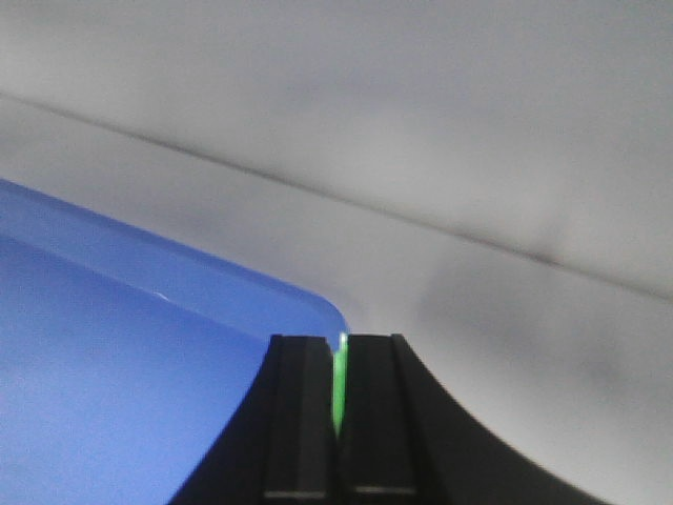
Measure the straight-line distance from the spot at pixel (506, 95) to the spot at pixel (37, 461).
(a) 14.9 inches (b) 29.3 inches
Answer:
a
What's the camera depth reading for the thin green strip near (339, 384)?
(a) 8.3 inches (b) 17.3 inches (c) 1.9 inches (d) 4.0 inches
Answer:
d
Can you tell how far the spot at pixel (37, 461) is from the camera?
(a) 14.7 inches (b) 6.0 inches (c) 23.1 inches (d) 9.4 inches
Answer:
d
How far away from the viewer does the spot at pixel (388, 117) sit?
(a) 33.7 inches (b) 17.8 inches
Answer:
b
